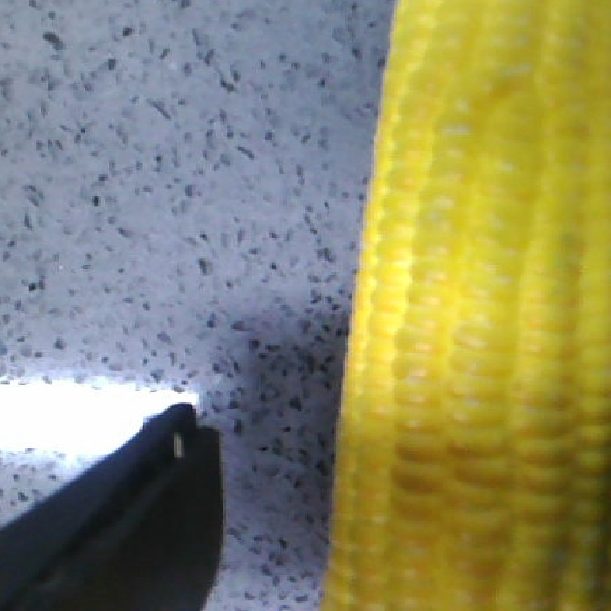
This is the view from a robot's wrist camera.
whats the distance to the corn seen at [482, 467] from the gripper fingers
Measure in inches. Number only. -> 0.8
